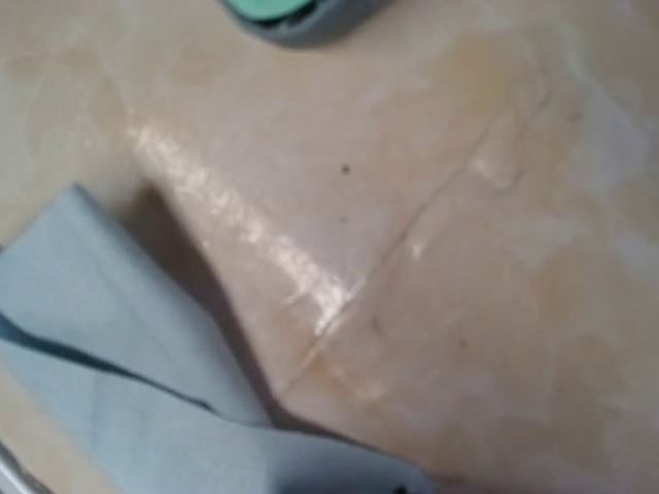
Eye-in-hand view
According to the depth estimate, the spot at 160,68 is 9 cm from the camera.
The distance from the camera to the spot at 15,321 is 10 cm.
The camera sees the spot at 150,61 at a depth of 9 cm.
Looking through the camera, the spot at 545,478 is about 9 cm away.
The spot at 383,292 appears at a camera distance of 9 cm.
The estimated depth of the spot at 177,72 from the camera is 9 cm.
